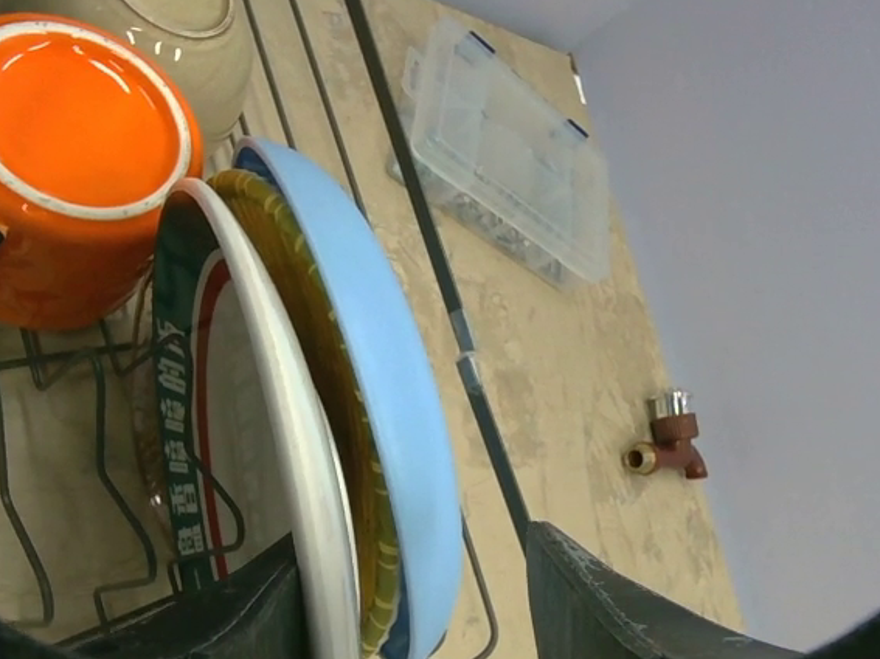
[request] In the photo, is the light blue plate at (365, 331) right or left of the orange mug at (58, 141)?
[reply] Right
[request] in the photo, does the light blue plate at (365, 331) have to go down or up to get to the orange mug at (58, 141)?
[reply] Up
